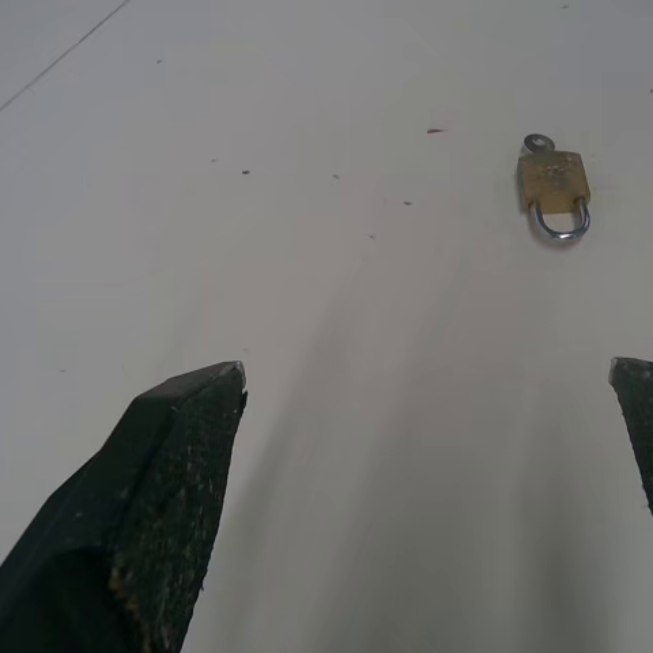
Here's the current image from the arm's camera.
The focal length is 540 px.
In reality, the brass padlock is 2.3cm wide.
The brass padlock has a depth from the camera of 19.7cm.
